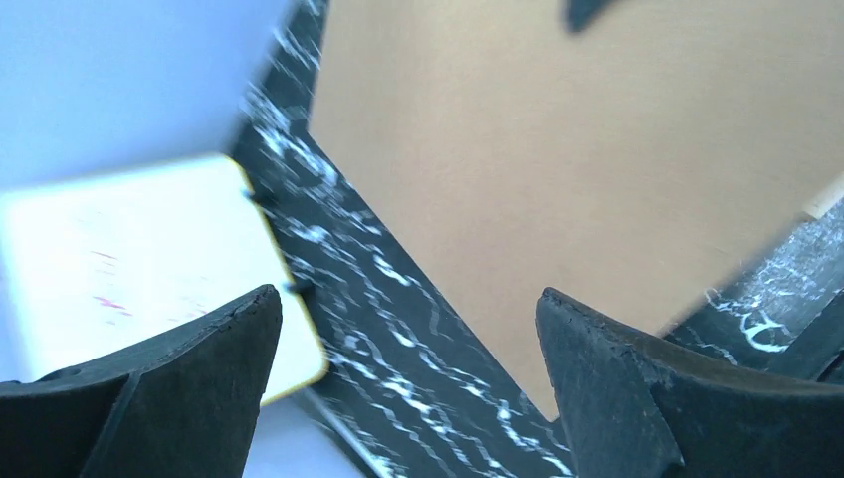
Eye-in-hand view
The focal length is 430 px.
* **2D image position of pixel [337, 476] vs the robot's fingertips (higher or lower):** Lower.
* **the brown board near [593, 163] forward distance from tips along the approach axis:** 5 in.
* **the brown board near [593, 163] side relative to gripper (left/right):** Right.
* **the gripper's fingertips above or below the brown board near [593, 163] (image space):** Below.
